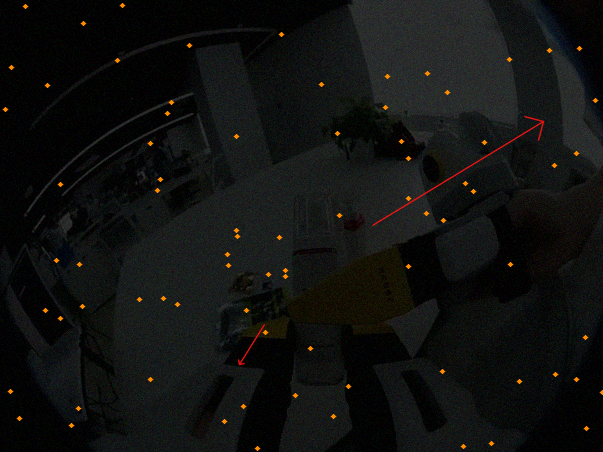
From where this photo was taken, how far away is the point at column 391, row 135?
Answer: Roughly 92cm from the viewpoint.
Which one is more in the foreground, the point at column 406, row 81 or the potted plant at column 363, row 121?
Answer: The potted plant at column 363, row 121 is the nearer one.
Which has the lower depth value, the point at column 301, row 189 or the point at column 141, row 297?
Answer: the point at column 141, row 297
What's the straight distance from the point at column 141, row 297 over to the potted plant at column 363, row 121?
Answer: Around 117cm, point to point.
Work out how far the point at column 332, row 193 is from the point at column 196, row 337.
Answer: My estimate is 63cm.
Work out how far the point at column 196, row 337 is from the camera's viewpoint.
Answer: Looks like 32cm.
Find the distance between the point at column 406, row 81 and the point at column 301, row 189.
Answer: Best guess: 206cm.
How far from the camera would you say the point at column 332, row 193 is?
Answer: The point at column 332, row 193 sits about 73cm away.
